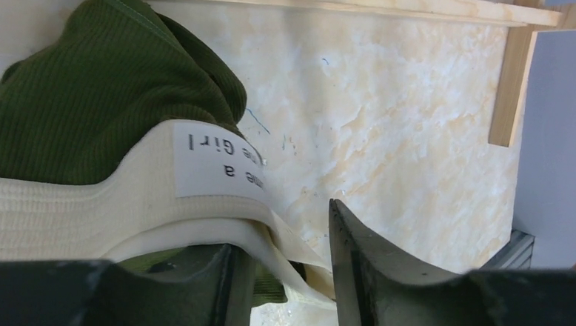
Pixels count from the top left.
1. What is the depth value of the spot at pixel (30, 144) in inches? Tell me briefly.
Looks like 5.2 inches.
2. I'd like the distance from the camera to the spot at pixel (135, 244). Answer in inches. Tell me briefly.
I'd say 4.3 inches.
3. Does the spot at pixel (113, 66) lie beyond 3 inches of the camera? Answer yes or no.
yes
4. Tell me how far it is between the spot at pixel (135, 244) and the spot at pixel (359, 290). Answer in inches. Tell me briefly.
Approximately 3.0 inches.
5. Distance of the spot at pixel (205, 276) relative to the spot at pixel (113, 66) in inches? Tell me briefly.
Just about 4.4 inches.
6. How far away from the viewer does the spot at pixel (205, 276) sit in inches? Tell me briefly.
Somewhere near 2.5 inches.
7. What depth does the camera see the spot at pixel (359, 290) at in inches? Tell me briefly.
3.1 inches from the camera.
